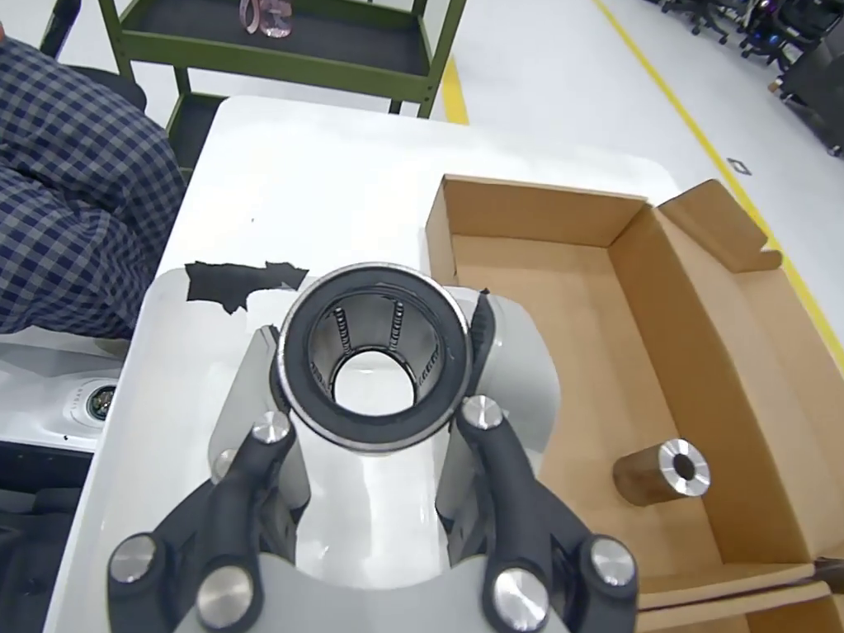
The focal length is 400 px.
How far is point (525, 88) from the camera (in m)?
1.84
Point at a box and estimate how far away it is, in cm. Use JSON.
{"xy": [670, 319], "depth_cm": 34.5}
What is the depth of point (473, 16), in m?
2.18
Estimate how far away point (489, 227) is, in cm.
39.3
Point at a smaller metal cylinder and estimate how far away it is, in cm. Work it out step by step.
Location: (670, 470)
Edges: (614, 480), (707, 464)
Apparent size = sqrt((707 - 614)^2 + (480 - 464)^2) = 94 px
Actual size: about 6.3 cm
Distance = focal length * actual size / apparent size = 400 * 6.3 / 94 = 26.8 cm
